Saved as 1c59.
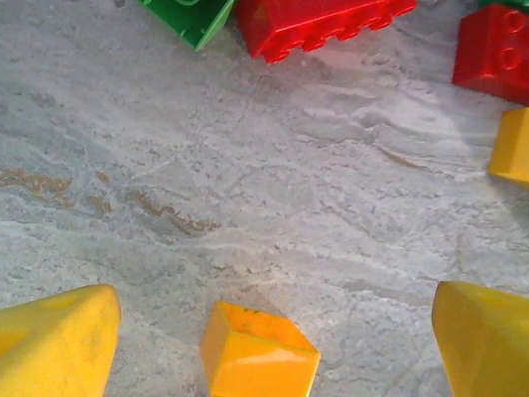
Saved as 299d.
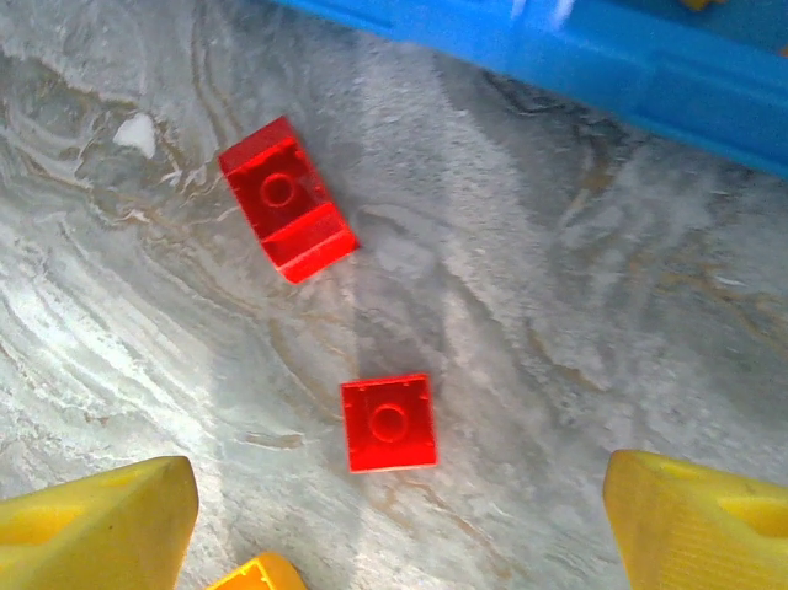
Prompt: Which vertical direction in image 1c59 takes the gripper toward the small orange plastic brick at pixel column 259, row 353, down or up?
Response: Down

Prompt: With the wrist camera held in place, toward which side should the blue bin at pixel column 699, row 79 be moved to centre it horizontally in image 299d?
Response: Left

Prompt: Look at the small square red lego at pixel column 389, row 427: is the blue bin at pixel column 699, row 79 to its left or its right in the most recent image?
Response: Right

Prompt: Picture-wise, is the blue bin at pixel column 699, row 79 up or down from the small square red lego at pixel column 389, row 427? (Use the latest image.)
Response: Up

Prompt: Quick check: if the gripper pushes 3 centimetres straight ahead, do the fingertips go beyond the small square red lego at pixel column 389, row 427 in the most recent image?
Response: No

